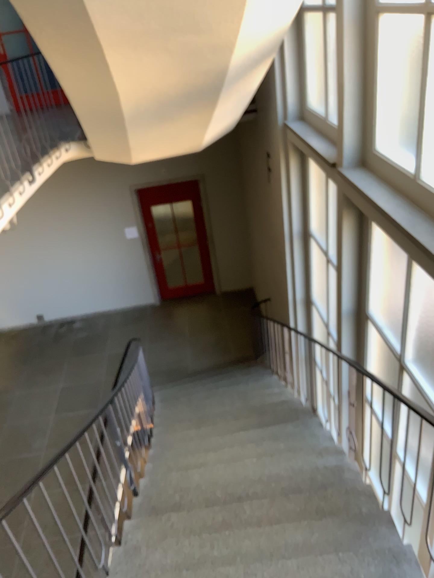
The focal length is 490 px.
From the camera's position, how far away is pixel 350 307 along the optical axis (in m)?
3.95

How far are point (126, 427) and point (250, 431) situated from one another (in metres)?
1.46

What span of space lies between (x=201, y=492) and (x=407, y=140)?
264cm

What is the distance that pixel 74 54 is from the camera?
9.21ft

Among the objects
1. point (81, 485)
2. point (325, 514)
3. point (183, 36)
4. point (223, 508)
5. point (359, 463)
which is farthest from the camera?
point (359, 463)

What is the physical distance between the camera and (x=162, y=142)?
4742 mm

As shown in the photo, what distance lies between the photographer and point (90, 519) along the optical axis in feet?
8.40

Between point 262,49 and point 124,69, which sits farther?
point 262,49

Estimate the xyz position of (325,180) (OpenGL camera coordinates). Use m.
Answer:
(0.99, 0.93, -4.41)

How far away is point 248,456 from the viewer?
394 centimetres

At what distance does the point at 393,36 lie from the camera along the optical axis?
278 centimetres

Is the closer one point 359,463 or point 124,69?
point 124,69

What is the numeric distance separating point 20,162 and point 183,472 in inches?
115

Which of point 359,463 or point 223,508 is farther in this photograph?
point 359,463

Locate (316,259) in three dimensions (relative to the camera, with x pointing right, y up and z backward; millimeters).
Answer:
(1019, 234, -4930)

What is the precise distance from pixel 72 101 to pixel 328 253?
2531 millimetres

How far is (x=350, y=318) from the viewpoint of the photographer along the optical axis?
396 cm

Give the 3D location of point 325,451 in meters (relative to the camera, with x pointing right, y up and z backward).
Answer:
(0.87, -1.35, -3.88)

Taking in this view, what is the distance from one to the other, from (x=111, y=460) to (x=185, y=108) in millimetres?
2656

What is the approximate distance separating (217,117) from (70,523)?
345cm

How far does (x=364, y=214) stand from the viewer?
326cm

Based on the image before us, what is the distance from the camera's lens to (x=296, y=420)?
4.73 meters

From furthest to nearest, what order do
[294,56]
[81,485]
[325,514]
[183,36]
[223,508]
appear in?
[294,56] > [223,508] > [325,514] > [183,36] > [81,485]
